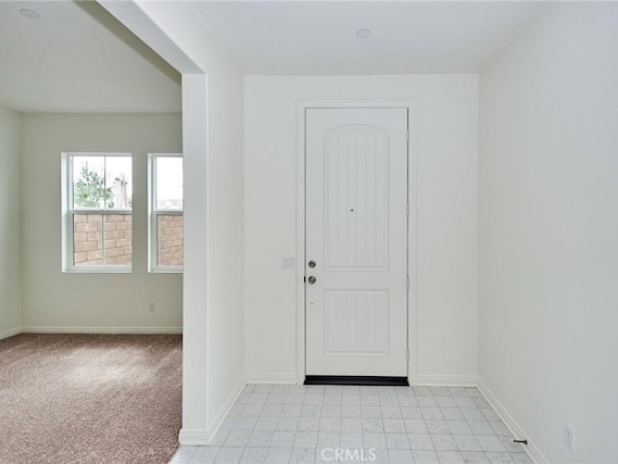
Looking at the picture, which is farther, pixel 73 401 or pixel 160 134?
pixel 160 134

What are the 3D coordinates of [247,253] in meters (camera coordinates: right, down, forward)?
(-0.51, 0.18, 2.90)

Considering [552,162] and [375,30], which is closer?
[552,162]

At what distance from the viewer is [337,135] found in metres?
2.86

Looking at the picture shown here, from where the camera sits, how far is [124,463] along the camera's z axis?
1954mm

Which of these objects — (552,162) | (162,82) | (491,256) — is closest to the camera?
(552,162)

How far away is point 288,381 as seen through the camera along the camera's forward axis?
9.47 ft

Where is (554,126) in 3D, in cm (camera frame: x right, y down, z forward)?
(126, -54, 172)

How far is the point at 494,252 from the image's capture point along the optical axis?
2441 millimetres

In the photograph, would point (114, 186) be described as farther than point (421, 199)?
Yes

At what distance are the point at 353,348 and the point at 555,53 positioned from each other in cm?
238

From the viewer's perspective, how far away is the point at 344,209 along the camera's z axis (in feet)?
9.39

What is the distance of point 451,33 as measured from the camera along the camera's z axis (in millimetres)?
2148

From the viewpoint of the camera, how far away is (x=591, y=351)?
1449 mm

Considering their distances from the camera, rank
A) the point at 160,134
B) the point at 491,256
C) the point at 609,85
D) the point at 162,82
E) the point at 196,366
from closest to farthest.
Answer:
the point at 609,85 → the point at 196,366 → the point at 491,256 → the point at 162,82 → the point at 160,134

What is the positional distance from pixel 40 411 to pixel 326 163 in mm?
2761

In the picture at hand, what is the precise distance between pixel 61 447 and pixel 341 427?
1683 millimetres

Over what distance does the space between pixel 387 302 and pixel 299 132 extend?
1591mm

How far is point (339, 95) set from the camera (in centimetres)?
285

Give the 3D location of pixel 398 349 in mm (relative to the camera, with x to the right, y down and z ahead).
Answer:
(743, 974, 2841)

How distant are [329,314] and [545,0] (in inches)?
97.0

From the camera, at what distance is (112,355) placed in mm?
3530

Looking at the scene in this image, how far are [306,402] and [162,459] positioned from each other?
0.99m
